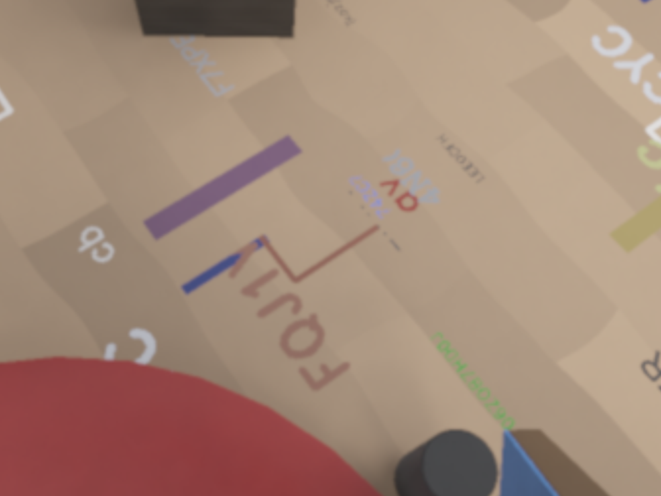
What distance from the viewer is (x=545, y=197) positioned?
0.256 meters

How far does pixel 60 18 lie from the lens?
0.272m

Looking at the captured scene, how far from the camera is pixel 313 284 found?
9.15 inches

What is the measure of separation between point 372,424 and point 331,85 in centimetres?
13.6

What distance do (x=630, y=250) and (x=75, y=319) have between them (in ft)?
0.661

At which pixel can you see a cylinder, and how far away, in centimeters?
(447, 473), 17.0 centimeters

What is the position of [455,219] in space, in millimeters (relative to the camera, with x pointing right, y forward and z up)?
(46, 249, 10)

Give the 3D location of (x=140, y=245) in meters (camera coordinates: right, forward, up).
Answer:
(-0.069, 0.233, 0.001)

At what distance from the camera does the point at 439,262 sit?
0.241m

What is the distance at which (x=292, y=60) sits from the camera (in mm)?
273

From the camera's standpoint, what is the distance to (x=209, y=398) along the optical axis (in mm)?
194

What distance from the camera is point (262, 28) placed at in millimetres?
272

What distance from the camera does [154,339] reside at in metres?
0.218
